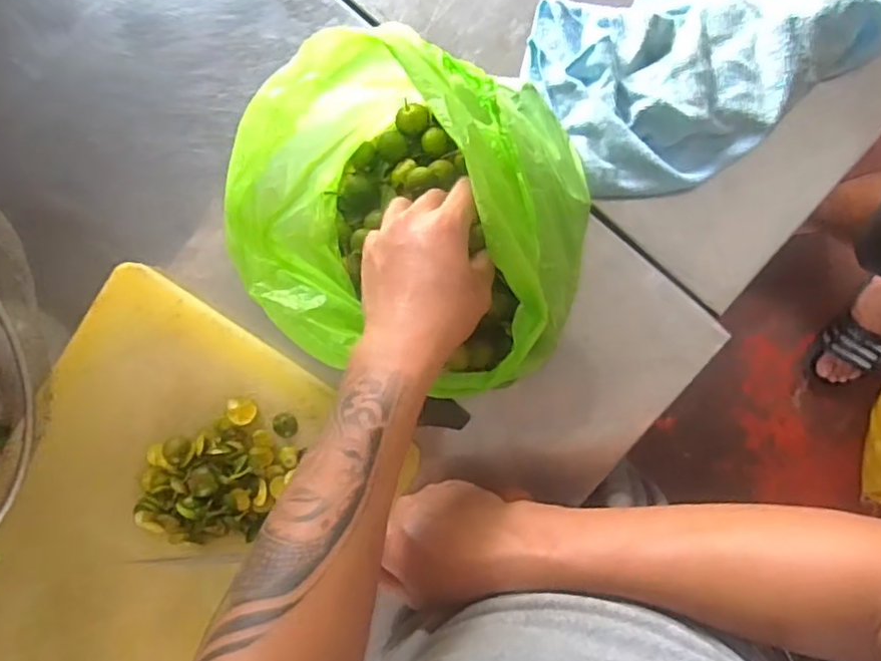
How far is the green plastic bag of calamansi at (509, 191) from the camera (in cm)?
46.0
